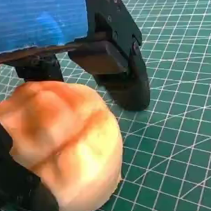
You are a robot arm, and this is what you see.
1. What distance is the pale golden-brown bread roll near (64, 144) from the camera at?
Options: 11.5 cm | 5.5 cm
11.5 cm
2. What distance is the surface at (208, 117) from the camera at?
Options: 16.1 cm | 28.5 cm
16.1 cm
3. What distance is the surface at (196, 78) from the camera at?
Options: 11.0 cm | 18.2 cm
18.2 cm
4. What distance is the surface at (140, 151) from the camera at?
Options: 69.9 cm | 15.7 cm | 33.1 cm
15.7 cm
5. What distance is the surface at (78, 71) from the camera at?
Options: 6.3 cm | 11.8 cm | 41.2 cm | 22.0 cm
22.0 cm
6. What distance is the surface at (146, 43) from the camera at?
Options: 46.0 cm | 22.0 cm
22.0 cm
